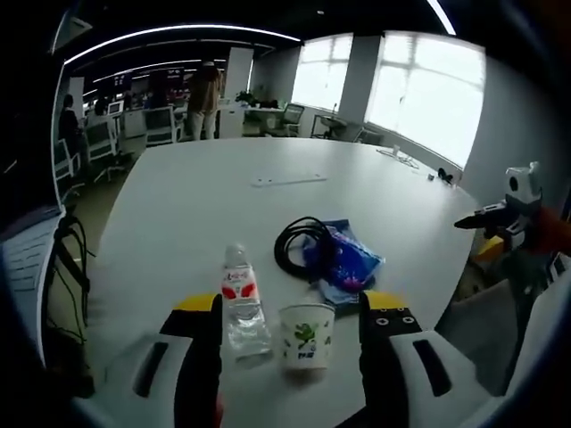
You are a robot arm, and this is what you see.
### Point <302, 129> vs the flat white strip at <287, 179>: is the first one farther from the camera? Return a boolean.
true

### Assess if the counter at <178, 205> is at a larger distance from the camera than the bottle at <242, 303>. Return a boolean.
true

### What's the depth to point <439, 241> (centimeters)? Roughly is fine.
46 cm

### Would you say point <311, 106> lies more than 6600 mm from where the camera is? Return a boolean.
false

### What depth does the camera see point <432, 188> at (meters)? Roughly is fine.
0.93 m

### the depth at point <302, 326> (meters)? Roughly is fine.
0.18 m

